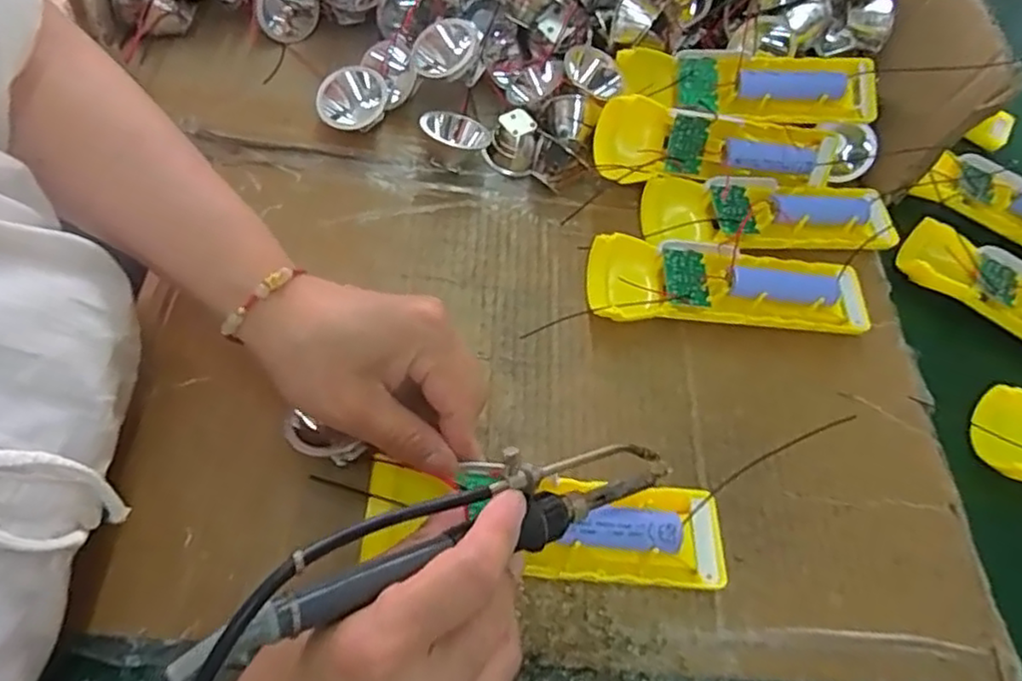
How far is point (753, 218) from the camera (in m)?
0.41
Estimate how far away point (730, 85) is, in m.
0.42
